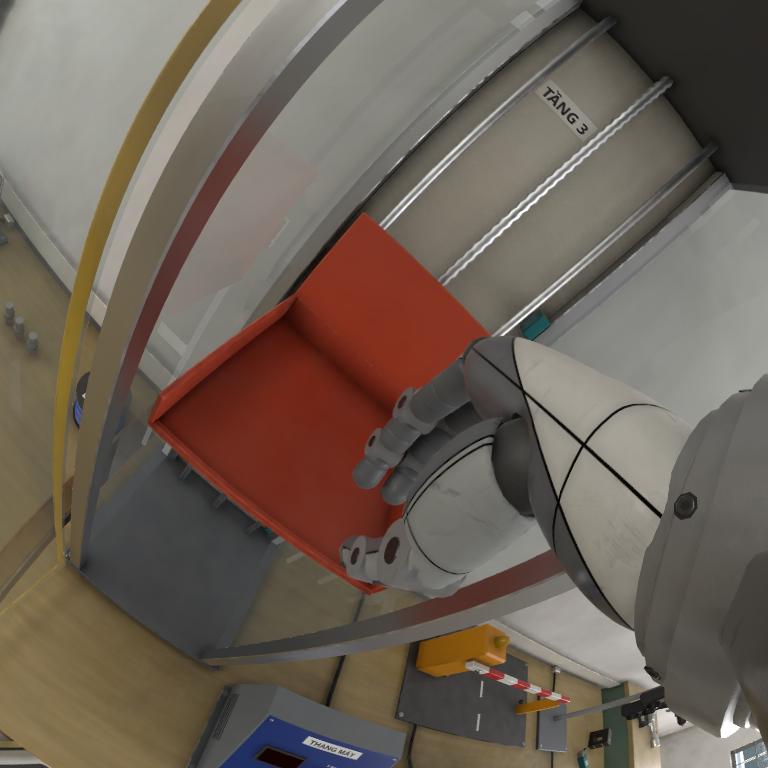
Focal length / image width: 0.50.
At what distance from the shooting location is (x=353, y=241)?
337 millimetres

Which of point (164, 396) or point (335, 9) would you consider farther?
point (164, 396)

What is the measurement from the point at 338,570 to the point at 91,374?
202 millimetres

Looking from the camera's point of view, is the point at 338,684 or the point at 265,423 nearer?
the point at 265,423

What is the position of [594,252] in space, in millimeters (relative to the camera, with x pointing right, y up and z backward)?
(203, 127, -314)

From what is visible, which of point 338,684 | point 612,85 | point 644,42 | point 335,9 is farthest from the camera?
point 338,684

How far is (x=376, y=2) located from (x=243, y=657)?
54.9 centimetres

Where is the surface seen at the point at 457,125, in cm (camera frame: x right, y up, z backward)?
(7.3, 25.7, -31.4)

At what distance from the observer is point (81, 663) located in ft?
1.03

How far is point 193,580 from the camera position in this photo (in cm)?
51.9

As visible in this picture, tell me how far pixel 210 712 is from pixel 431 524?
2.075ft

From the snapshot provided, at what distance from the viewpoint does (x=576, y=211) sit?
0.33 m

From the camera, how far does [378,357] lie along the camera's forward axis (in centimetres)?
39.0

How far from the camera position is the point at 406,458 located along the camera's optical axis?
194mm

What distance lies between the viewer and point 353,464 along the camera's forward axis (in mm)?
328

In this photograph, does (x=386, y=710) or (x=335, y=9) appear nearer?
(x=335, y=9)

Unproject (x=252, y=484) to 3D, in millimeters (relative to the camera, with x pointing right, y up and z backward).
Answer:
(-90, -69, -243)

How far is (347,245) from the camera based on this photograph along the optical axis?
1.116 feet

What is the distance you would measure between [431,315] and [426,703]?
833 mm

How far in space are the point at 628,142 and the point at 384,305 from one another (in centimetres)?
31.4

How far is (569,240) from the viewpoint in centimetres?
34.5

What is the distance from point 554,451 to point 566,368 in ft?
0.09

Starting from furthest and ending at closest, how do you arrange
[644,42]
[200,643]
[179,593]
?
[179,593] > [200,643] > [644,42]
